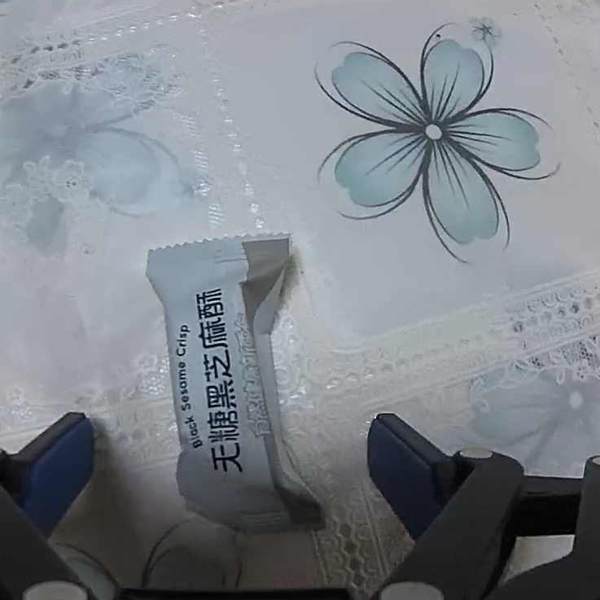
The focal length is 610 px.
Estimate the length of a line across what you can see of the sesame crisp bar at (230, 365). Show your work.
Physical size ≈ 8.2 cm
Edge pixels: (216, 239), (250, 532)
Size in the image = √((250 − 216)² + (532 − 239)²) = 295 px
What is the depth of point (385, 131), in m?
0.19
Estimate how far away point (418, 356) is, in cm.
17.0
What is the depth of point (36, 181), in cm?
18.7
